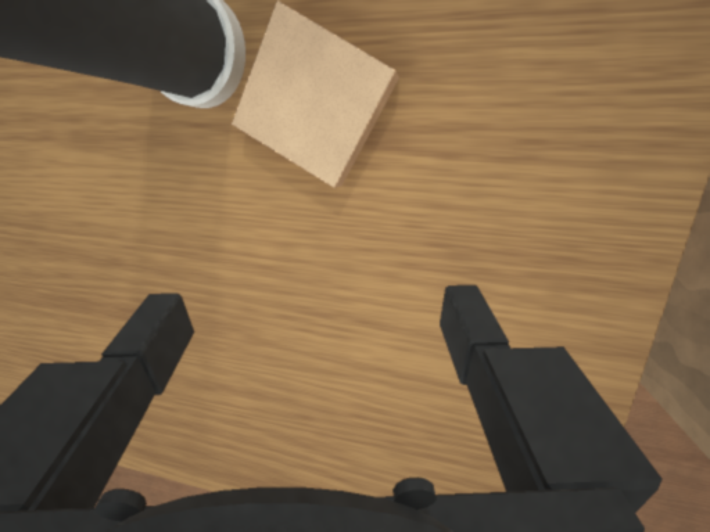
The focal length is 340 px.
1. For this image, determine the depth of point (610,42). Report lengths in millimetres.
~229 millimeters.
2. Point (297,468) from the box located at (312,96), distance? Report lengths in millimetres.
~406 millimeters.
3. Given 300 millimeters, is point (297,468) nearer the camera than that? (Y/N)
N.
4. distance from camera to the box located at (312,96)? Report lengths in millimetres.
~261 millimeters.
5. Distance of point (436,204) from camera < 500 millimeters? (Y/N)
Y.
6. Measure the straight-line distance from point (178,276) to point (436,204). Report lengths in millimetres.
~281 millimeters.
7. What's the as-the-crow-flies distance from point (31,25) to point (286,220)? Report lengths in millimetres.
~199 millimeters.
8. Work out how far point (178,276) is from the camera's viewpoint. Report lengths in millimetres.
~371 millimeters.
